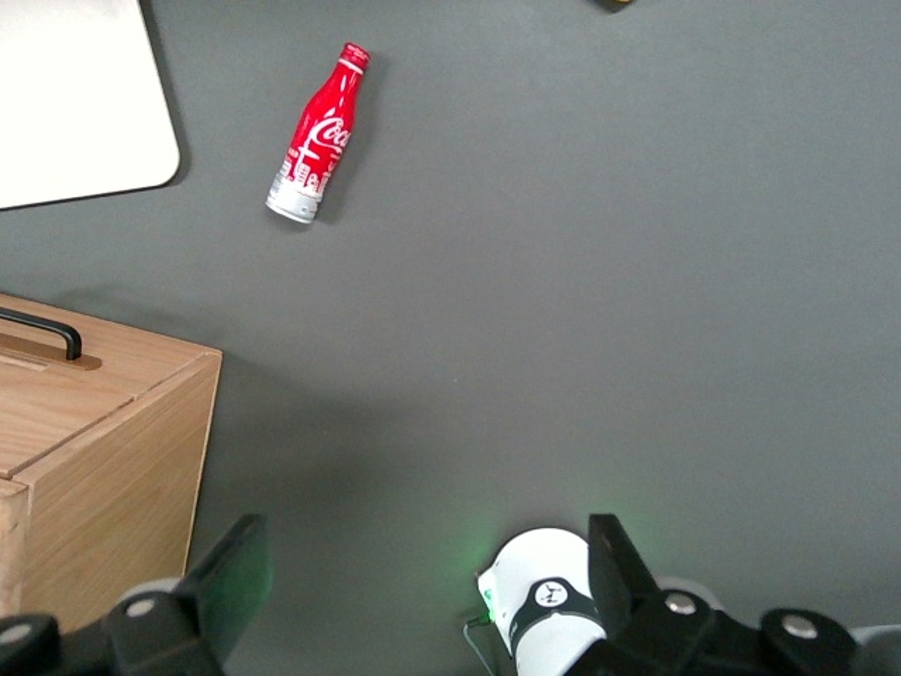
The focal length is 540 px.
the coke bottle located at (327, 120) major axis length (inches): 7
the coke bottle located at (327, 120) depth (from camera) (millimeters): 552
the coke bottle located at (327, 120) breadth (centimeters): 5
